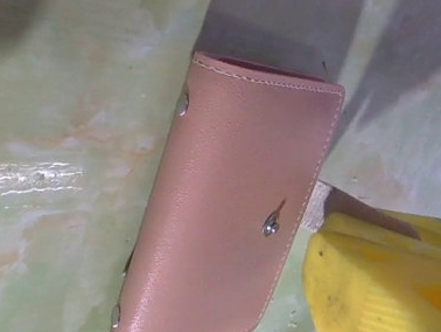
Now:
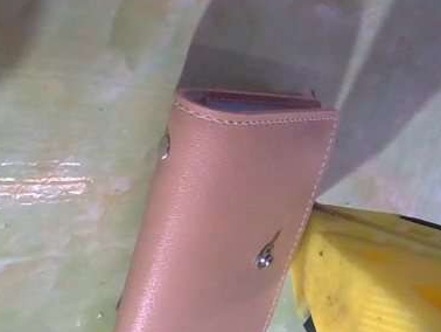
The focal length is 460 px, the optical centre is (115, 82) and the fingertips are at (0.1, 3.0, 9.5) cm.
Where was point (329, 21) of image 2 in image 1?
out of view
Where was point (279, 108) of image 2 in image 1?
[290, 76]
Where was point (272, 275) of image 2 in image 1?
[277, 244]
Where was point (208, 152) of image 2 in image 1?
[224, 108]
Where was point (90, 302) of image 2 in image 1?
[115, 259]
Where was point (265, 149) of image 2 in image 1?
[276, 111]
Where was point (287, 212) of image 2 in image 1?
[294, 180]
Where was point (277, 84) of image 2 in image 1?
[289, 54]
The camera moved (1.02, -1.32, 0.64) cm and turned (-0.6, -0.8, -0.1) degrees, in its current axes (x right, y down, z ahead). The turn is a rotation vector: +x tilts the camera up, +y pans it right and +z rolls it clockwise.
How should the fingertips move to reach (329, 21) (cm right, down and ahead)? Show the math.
Same point in image 1: out of view, so can't triangulate
Estimated depth: about 16.8 cm
Right of the camera = (x - centre x) * depth / focal length = (329 - 115) * 16.8 / 460 = 7.8 cm
Down from the camera = (y - centre y) * depth / focal length = (21 - 82) * 16.8 / 460 = -2.2 cm
From the fingertips = (right, down, depth) - fingertips = (7.8, -2.2, 16.8) - (0.1, 3.0, 9.5) = (7.7, -5.2, 7.3) cm
Would the fingertips close on that exact spot? no
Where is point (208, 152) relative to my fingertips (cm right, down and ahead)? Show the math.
Same point in image 1: (224, 108)
Lens distortion: small
With the camera's turn undone = (224, 108) rotated by (0.6, 0.8, 0.1) degrees = (231, 103)
Shift in y = 103 - 152 = -49 px
Pixels from centre = 103 - 82 = 21 px
Depth = (focal length * move down - pixels from centre * move ahead) / shift = (460 * (-1.32) - 21 * 0.64) / (-49) = (-607.2 - 13.44) / (-49) = -620.64 / (-49) = 12.7 cm
Right of the camera = (x - centre x) * depth / focal length = (208 - 115) * 12.7 / 460 = 2.6 cm
Down from the camera = (y - centre y) * depth / focal length = (152 - 82) * 12.7 / 460 = 1.9 cm
From the fingertips = (right, down, depth) - fingertips = (2.6, 1.9, 12.7) - (0.1, 3.0, 9.5) = (2.5, -1.1, 3.2) cm
Would the fingertips close on that exact spot? no
